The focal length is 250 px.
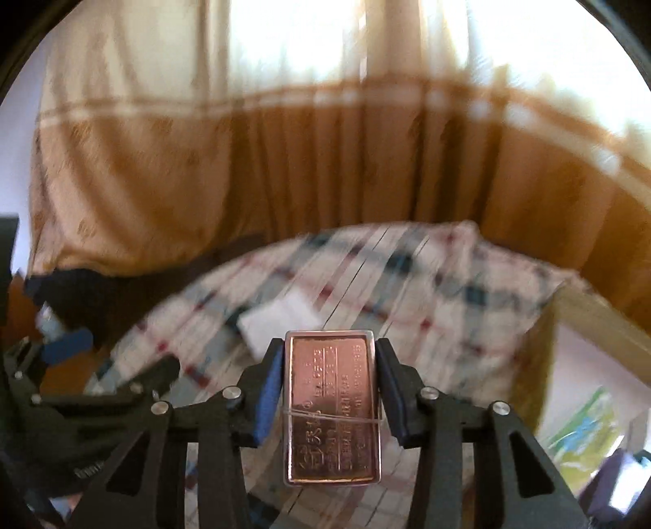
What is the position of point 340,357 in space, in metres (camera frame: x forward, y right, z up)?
(0.106, 0.006, -0.034)

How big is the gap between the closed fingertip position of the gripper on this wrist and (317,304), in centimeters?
6.0

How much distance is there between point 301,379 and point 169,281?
4.138 ft

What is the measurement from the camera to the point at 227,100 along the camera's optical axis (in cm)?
77.6

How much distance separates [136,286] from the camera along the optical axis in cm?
89.8

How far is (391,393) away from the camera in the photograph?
0.08 meters

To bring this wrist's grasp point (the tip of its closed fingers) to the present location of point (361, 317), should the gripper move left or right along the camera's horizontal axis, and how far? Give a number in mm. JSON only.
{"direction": "right", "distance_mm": 23}

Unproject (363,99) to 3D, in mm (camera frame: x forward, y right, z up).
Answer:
(447, 78, 403)

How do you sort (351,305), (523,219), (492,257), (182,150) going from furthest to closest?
1. (182,150)
2. (523,219)
3. (492,257)
4. (351,305)

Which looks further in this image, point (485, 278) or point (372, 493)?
point (485, 278)

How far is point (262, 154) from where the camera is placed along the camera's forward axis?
2.894ft

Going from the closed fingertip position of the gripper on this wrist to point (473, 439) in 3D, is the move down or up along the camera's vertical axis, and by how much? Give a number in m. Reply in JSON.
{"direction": "down", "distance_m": 0.017}

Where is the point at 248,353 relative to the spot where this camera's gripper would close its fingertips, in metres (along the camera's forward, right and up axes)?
(0.027, -0.054, -0.012)

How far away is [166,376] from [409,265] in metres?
0.20

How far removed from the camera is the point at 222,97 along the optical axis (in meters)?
0.75

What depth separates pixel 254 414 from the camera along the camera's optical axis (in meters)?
0.07

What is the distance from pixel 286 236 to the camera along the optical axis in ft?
3.51

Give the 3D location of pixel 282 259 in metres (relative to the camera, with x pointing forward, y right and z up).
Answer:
(0.221, -0.041, 0.019)

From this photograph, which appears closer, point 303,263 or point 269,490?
point 269,490

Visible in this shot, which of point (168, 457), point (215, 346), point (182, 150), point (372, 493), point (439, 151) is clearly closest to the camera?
point (168, 457)

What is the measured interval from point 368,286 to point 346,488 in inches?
5.71

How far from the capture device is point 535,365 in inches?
4.29

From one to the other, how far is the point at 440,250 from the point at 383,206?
0.36 meters

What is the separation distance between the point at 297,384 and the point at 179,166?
97.4 cm

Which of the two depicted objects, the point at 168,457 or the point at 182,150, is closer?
the point at 168,457

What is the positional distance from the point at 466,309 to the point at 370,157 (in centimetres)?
45.4

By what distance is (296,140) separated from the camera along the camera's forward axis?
0.68m
